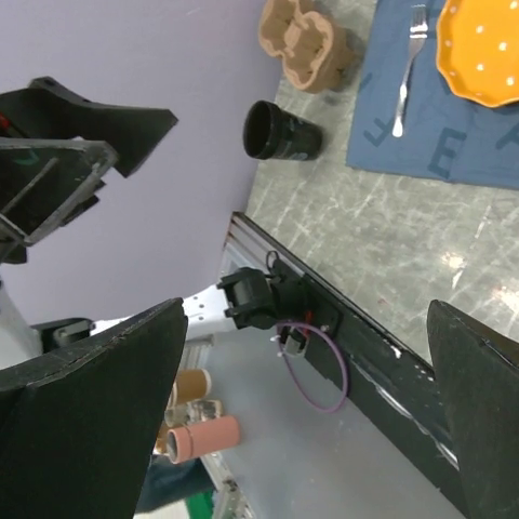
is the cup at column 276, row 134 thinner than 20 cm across Yes.
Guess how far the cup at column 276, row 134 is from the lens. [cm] Approx. 63.8 cm.
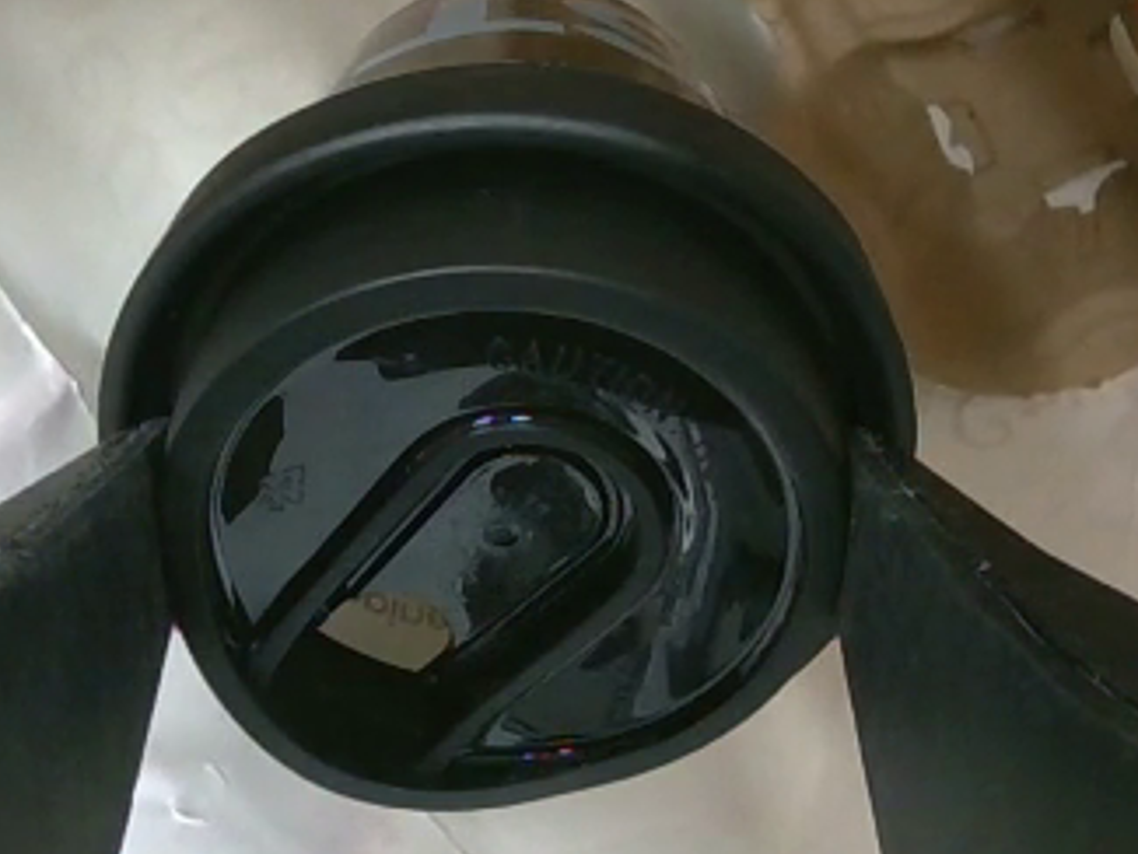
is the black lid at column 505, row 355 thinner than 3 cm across No.
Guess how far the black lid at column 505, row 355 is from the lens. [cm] Approx. 13.1 cm.
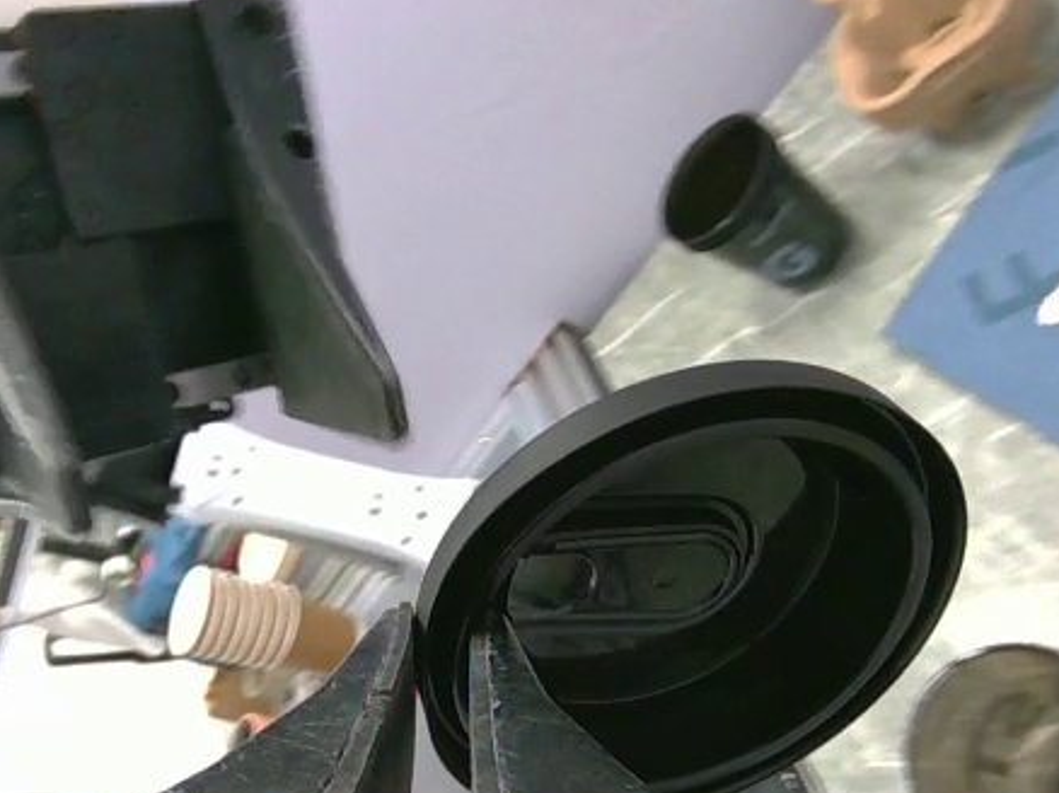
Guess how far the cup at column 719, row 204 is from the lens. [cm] Approx. 63.6 cm.
